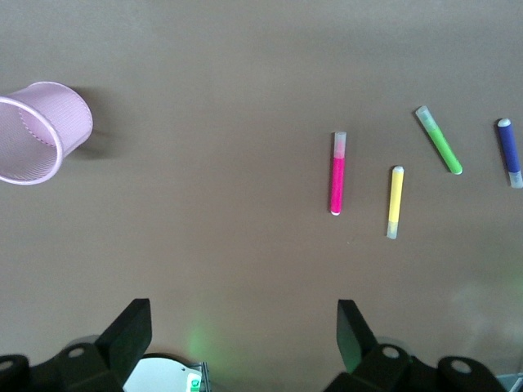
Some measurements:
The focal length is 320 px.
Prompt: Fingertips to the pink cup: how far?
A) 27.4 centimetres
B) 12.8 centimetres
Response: A

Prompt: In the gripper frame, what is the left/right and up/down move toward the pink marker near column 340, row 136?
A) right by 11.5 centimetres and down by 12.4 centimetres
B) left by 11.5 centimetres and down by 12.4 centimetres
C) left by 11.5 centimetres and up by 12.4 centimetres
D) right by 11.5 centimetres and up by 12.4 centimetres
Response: D

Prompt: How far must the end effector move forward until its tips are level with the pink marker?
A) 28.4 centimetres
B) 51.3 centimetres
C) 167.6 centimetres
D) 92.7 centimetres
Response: A

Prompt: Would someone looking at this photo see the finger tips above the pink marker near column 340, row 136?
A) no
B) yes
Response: A

